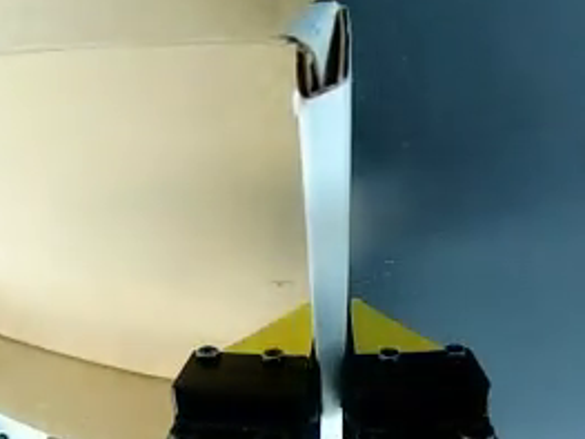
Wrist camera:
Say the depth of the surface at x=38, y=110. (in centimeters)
11.2 centimeters
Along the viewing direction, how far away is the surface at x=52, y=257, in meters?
0.143 meters
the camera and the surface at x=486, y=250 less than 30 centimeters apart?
yes
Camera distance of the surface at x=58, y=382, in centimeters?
16.7 centimeters
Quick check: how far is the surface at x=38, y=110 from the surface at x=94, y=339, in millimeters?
91 millimeters
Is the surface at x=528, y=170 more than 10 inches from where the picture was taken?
no
